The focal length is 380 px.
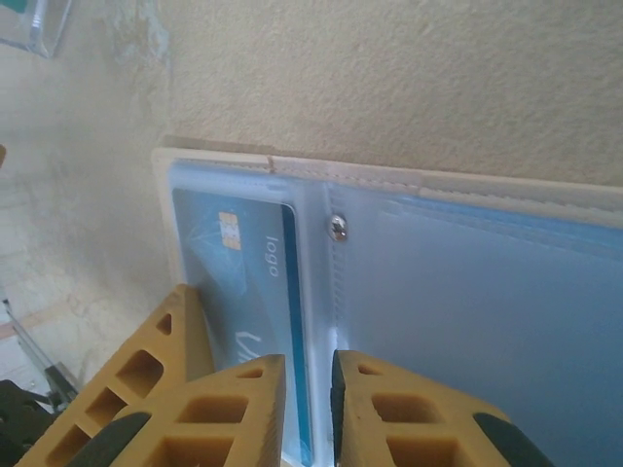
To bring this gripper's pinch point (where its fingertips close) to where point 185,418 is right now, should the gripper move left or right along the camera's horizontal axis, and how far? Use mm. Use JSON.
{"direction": "left", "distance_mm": 22}

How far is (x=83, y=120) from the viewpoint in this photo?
0.601 feet

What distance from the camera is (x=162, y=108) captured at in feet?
0.442

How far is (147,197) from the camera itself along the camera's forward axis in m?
0.163

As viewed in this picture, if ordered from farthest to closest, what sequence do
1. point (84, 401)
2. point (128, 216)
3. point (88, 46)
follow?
point (128, 216)
point (88, 46)
point (84, 401)

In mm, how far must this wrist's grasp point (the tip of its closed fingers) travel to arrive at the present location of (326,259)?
27

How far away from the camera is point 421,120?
7.5 centimetres

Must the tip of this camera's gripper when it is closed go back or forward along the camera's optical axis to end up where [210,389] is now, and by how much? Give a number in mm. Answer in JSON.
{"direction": "back", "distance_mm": 22}

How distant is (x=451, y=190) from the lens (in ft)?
0.242

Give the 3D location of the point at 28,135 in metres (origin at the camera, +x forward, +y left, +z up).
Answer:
(0.249, 0.184, 0.062)

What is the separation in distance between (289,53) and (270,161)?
0.028m

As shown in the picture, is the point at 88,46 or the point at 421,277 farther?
the point at 88,46

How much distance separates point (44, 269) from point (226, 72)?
12.73 inches

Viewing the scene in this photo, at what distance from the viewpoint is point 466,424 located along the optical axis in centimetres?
6.1

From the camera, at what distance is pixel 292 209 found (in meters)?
0.097

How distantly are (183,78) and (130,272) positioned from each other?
0.120 meters

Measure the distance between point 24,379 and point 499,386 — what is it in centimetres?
78.9

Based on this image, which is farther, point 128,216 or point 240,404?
point 128,216

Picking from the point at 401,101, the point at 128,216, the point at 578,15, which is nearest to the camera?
the point at 578,15

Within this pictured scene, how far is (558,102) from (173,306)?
0.110m

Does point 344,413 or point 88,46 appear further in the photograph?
point 88,46

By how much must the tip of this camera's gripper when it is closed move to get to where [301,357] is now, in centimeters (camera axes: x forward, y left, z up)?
(1.6, 0.3, -0.2)

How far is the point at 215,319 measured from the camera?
0.433 feet

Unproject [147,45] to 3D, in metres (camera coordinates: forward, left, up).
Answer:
(0.129, 0.055, 0.063)

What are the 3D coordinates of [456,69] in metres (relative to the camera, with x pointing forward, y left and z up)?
(0.068, -0.026, 0.029)

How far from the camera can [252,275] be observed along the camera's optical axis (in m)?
0.112

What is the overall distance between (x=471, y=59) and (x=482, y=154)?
0.016m
